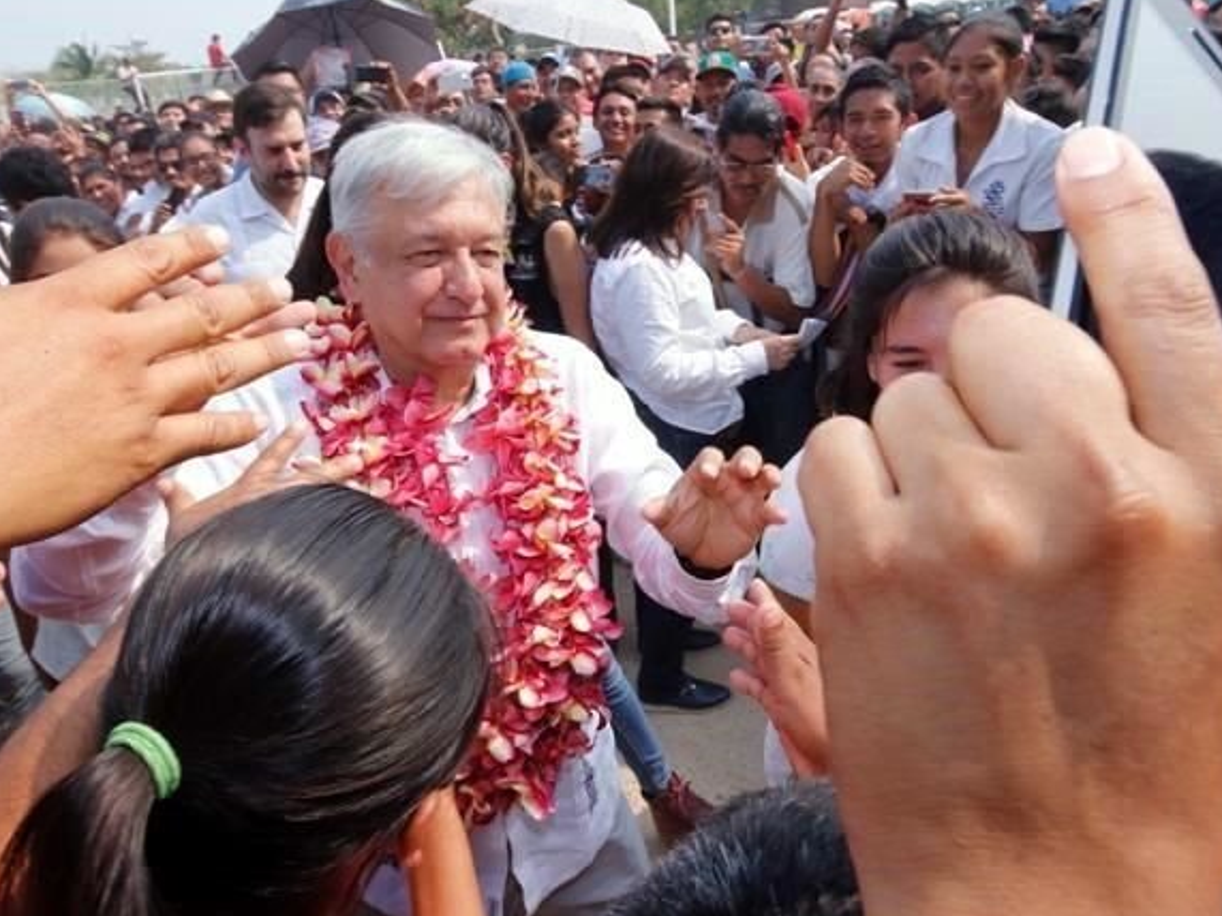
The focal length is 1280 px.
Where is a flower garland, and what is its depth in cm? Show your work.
Pixel: (525, 538)
Opposite edges: (354, 311), (551, 807)
Size in the image = √((551 - 354)² + (807 - 311)²) = 534 px
Actual size ≈ 63.1 cm
Distance from the camera = focal length × actual size / size in the image = 1280 × 63.1 / 534 = 151.3 cm
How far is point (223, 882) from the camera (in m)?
0.890
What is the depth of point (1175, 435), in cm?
57.1
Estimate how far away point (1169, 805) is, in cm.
57.2
